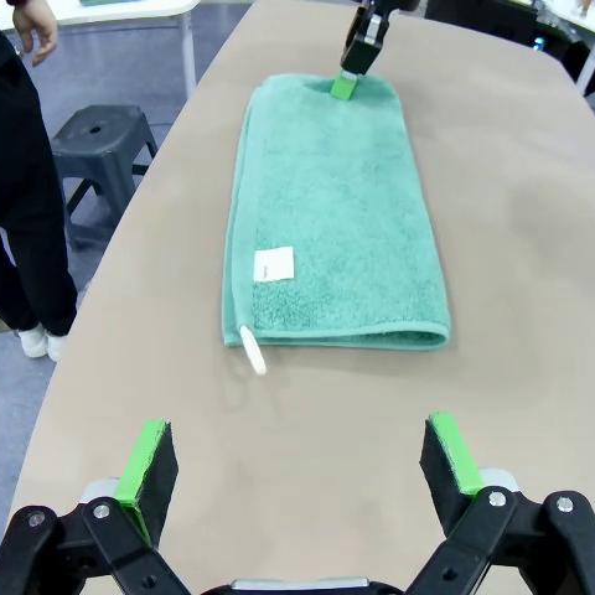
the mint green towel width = 0.17m
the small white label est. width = 0.03m
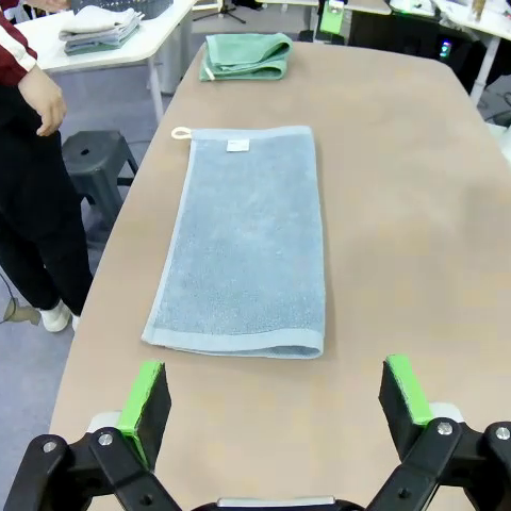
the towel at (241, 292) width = 0.18m
